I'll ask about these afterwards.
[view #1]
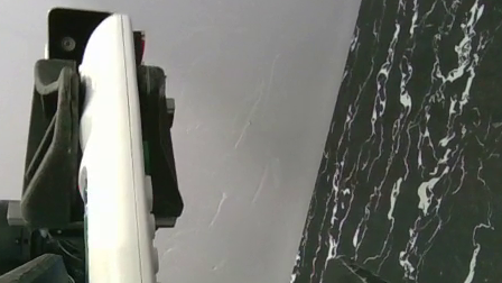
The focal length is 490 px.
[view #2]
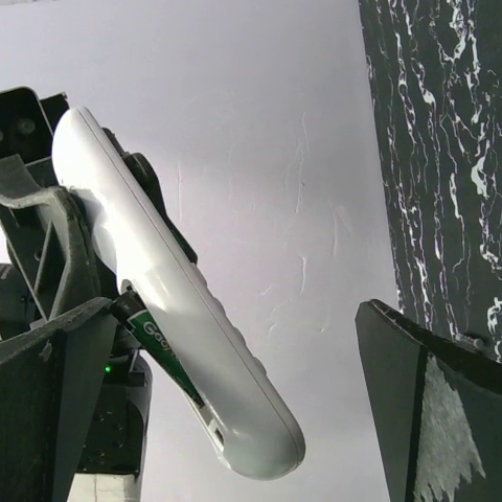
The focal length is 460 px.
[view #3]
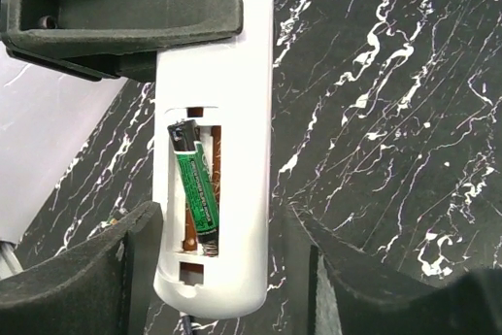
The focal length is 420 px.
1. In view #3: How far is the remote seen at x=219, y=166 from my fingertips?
The Euclidean distance from the gripper fingertips to the remote seen at x=219, y=166 is 1.6cm.
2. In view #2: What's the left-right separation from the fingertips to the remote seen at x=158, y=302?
Lining my fingers up with the remote seen at x=158, y=302 takes a sideways move of 2.1cm left.
